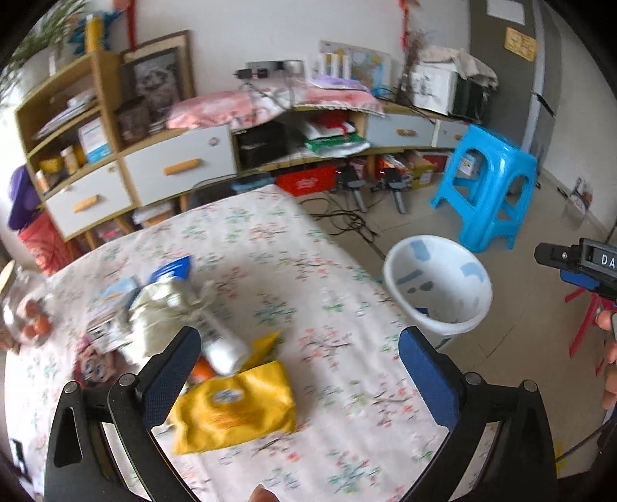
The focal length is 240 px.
Is the surface at <267, 105> nearer to the camera than the surface at <286, 340>, or the other way round?
=> It looks like the surface at <286, 340> is nearer.
how far apart the surface at <160, 364> and the surface at <286, 340>
I need it in mm.
=> approx 182 millimeters
Which would the camera see as farther away: the surface at <491, 358> or the surface at <335, 219>?
=> The surface at <335, 219>, by depth.
how far behind the surface at <160, 364>, depth-wise, is the surface at <387, 153>? I need it in mm.
=> The surface at <387, 153> is 942 millimeters farther back.
Check whether the distance from the camera to the surface at <187, 267> exceeds 100 millimeters. Yes or no?
=> Yes
